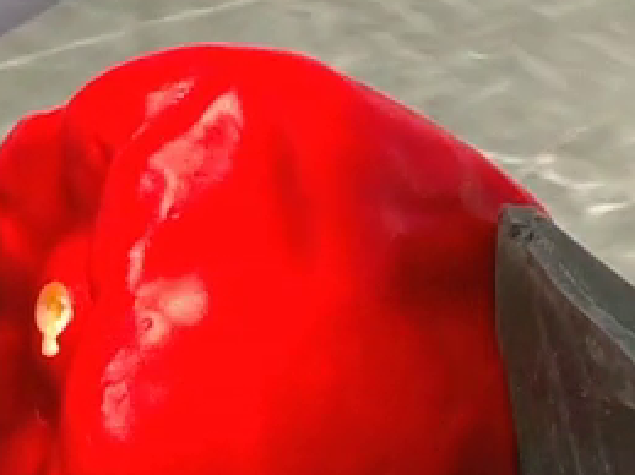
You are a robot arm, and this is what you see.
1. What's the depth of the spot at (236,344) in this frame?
0.109 m or so.
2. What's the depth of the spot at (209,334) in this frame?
0.108 m or so.
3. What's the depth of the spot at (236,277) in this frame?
0.111 m or so.
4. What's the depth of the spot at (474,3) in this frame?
0.644 m or so.
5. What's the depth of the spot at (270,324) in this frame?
0.110 m or so.
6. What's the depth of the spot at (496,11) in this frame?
0.640 m or so.
